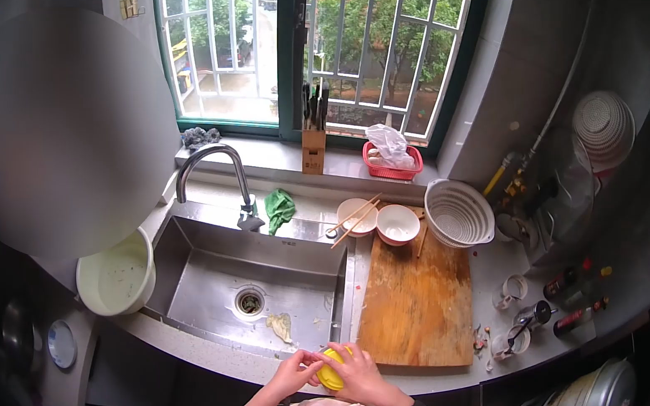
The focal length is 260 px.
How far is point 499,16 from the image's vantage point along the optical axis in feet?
1.331

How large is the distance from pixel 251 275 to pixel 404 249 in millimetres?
557

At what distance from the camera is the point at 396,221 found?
2.364 feet

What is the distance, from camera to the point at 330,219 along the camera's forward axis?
83.6 cm

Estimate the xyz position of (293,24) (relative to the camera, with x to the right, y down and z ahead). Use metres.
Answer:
(-0.095, -0.498, 0.593)

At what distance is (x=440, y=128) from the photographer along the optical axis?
2.600 feet

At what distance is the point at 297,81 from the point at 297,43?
14.1cm

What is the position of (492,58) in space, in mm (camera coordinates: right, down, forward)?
(437, -365, 483)

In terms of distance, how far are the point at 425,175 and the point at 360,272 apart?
422 millimetres

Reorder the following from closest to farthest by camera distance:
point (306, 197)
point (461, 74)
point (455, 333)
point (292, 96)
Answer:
point (455, 333), point (461, 74), point (292, 96), point (306, 197)

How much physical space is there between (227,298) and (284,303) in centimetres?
21.0

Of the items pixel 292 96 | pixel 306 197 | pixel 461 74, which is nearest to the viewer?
pixel 461 74

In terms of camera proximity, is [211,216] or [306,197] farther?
[306,197]

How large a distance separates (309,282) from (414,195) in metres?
0.482

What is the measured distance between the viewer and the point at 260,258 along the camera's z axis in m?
0.960

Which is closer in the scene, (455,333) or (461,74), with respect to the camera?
(455,333)

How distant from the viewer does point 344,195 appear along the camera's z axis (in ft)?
2.892

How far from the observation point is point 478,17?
489mm

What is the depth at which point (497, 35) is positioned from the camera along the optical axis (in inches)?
17.31

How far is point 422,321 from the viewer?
586 mm

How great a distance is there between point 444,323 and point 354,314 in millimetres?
244

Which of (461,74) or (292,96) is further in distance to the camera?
(292,96)

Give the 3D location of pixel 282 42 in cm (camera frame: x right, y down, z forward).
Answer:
(-12.7, -46.1, 63.0)
